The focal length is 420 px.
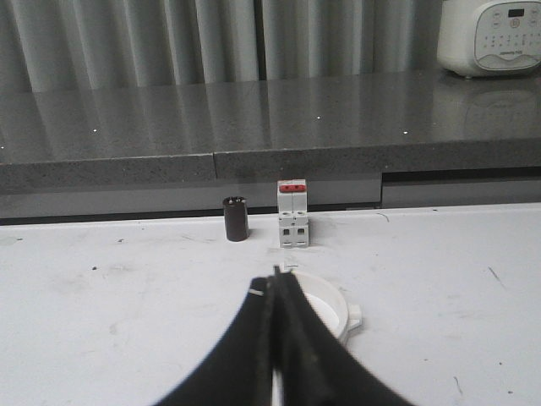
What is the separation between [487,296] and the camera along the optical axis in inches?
15.88

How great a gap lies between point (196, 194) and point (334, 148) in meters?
0.203

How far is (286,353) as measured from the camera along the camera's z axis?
0.259ft

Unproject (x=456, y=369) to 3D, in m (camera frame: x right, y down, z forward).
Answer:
(0.147, 0.137, 0.327)

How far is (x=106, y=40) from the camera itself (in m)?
1.152

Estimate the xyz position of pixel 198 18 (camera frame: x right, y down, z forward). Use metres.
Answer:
(-0.182, -0.456, 1.093)

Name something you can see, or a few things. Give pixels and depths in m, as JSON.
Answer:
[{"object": "white appliance", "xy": [494, 34], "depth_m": 0.849}]

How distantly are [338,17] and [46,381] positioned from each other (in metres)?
1.045

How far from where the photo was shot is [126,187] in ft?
1.938

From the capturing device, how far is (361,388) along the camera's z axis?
64 millimetres

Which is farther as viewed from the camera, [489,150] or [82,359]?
[489,150]

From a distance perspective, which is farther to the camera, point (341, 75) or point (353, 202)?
point (341, 75)

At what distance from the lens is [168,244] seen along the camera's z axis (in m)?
0.534

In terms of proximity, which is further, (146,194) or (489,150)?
(146,194)

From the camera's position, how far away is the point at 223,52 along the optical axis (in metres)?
1.142

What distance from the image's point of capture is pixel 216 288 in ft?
1.456

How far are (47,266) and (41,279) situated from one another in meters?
0.027

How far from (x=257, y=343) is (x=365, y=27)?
1.139 m
